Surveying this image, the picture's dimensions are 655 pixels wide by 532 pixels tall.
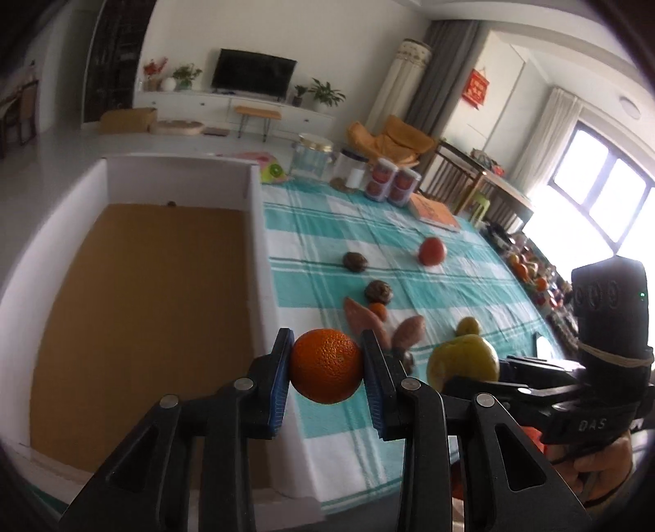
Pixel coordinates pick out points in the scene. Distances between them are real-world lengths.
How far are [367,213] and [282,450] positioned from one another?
1.897 ft

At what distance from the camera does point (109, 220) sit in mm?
311

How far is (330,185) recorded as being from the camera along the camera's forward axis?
685 millimetres

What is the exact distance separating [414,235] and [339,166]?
0.28 meters

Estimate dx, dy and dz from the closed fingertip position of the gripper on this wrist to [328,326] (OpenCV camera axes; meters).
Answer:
(0.006, 0.042, 0.209)

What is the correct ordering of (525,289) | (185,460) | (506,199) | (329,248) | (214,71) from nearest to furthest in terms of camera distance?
(185,460), (329,248), (525,289), (214,71), (506,199)

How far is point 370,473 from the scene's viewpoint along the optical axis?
0.21 meters

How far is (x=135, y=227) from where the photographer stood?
32.8cm

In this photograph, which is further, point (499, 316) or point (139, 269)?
point (499, 316)

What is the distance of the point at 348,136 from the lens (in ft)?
6.54

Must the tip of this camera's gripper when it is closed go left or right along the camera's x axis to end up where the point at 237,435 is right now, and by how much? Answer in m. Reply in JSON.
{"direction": "left", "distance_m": 0.025}

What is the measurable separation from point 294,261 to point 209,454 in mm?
368

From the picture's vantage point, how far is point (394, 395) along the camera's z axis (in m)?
0.08

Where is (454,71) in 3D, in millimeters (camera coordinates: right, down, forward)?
(1365, -2079, 1755)

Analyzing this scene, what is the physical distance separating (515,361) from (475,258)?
646mm

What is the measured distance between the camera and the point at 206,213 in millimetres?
413

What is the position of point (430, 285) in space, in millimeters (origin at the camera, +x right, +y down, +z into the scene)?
(224, 32, 499)

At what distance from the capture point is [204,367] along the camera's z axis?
0.23m

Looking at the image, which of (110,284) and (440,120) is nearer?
(110,284)

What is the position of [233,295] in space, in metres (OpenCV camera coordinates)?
(-0.118, 0.033, 0.316)

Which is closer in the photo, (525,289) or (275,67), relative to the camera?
(525,289)

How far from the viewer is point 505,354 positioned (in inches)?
16.49

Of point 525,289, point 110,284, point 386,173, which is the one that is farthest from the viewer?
point 525,289

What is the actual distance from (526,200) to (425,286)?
9.138ft

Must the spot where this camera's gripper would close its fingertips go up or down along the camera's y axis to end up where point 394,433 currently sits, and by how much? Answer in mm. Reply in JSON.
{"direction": "down", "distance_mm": 18}

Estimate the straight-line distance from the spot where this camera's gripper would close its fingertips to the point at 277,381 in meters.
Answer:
0.05

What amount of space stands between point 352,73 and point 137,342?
3167 mm
